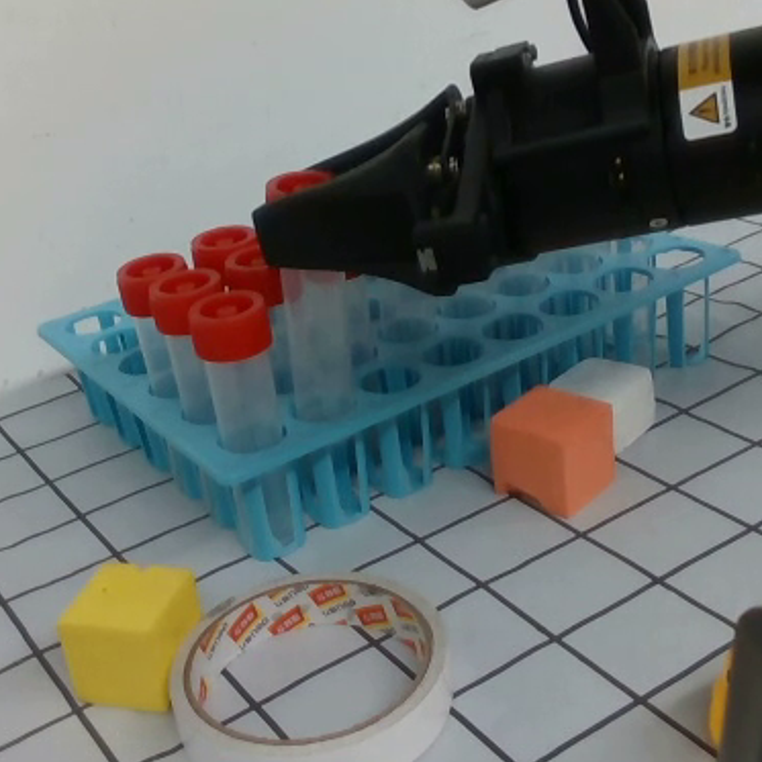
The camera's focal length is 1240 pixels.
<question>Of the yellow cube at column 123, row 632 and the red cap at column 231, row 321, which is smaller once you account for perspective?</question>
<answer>red cap</answer>
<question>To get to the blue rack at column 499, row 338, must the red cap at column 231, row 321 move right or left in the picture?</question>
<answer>right</answer>
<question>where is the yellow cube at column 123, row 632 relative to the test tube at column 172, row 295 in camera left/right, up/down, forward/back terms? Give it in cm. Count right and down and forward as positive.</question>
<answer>[-0.6, 11.6, -6.4]</answer>
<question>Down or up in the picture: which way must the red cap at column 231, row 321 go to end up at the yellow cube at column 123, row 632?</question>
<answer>down</answer>
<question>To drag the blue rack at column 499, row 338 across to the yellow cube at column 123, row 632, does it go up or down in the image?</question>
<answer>down</answer>
